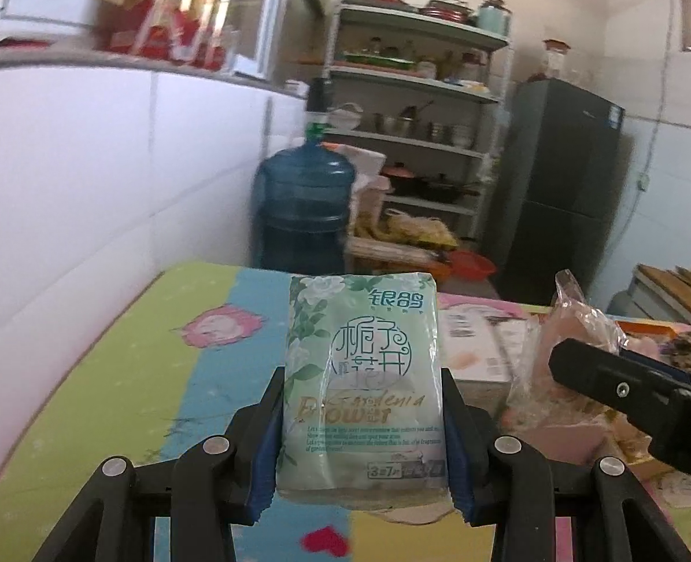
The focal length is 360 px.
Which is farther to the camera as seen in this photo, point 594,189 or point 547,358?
point 594,189

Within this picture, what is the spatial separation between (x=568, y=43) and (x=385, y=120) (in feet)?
5.016

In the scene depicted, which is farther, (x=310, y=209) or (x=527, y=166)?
(x=527, y=166)

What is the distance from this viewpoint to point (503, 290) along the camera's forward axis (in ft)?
6.511

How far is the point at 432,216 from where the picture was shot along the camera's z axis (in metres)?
2.092

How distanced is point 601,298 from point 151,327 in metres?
2.391

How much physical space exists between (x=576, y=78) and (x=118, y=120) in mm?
2450

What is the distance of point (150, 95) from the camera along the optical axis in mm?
345

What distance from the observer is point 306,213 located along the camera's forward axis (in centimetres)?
97.0

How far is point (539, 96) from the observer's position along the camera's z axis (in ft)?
5.099

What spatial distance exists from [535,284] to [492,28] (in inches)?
61.04

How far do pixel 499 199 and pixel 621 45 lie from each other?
5.077 ft

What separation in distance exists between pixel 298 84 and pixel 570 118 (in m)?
1.417

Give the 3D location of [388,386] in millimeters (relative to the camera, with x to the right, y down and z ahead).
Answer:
(12, 29, 96)

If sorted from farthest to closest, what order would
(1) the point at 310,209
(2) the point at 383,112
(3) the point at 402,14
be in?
(2) the point at 383,112
(3) the point at 402,14
(1) the point at 310,209

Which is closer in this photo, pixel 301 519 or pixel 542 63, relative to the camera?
pixel 301 519

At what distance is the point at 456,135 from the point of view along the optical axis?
2021 mm

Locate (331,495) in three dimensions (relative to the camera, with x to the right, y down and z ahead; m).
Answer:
(-0.004, 0.057, 0.084)

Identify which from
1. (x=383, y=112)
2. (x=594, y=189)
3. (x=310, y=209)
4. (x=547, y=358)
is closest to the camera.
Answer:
(x=547, y=358)

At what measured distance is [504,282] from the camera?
196.3 cm

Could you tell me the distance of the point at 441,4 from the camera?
4.927ft

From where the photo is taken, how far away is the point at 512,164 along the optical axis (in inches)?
75.32

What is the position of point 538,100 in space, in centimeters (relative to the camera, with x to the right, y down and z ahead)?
(104.8, -100.4, 158.2)
